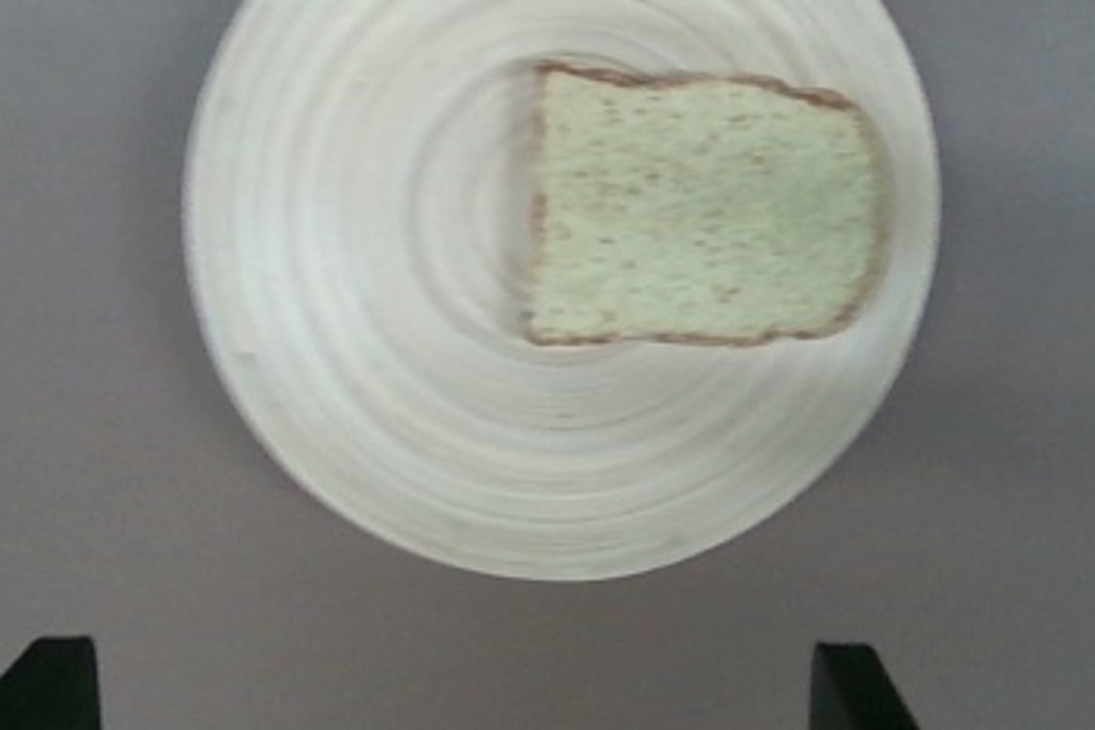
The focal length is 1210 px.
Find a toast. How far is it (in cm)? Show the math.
Position in the image: (709, 207)
Edges: (535, 203), (884, 218)
Span in pixels = √((884 - 535)² + (218 - 203)²) = 349 px
True span ≈ 14.0 cm
Depth = focal length × true span / span in pixels = 1210 × 14.0 / 349 = 48.5 cm
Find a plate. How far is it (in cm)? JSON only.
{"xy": [350, 213], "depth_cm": 50.3}
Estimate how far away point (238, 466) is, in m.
0.54
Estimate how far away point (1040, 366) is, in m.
0.55
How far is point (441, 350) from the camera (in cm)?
51.6
